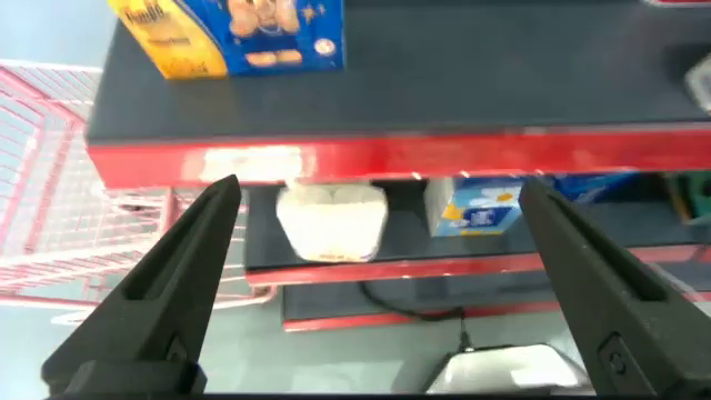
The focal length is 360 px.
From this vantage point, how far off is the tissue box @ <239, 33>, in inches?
Approximately 10.6 inches.
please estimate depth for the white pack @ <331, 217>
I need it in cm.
It's about 58.8 centimetres away.
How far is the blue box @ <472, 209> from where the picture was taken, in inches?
Somewhere near 24.0 inches.
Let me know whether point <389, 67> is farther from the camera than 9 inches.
Yes
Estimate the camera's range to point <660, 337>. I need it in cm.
Point <660, 337> sits about 6.7 centimetres away.
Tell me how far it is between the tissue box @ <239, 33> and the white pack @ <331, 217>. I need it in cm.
They're about 35.5 centimetres apart.
